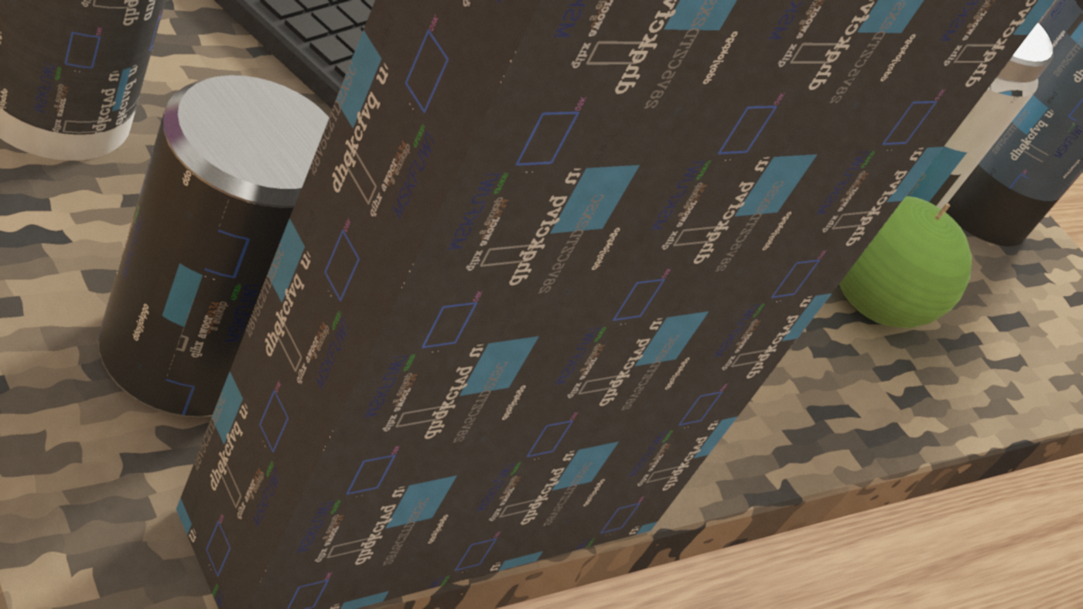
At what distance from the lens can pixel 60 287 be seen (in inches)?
22.62

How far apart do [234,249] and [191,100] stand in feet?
0.17

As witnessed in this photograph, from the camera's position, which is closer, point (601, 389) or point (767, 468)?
point (601, 389)

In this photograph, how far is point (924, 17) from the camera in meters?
0.41

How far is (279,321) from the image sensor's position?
0.44 m

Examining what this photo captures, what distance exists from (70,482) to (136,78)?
19.1 cm

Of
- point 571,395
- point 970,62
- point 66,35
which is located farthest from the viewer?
point 66,35

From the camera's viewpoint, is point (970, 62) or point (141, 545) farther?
point (141, 545)

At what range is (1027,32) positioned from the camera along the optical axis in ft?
1.44

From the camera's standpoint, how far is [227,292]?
0.51 metres

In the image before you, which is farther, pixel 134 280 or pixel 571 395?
pixel 134 280

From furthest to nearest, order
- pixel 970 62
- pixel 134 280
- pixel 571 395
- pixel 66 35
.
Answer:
pixel 66 35, pixel 134 280, pixel 571 395, pixel 970 62

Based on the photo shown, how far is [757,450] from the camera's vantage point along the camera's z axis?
26.55 inches

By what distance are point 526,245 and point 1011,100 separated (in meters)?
0.45

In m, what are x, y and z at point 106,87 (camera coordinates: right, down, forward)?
(-0.183, -0.091, 0.605)

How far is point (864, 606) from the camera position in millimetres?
1960

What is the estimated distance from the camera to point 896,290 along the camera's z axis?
0.75 m

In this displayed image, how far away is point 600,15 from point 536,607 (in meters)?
1.47

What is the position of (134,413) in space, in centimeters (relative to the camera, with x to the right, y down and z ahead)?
(-15.4, 4.1, 54.7)

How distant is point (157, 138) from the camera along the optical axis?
492mm

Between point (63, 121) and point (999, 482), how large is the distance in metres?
1.94

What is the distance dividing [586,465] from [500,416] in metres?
0.07

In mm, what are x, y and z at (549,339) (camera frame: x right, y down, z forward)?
(2, 11, 442)
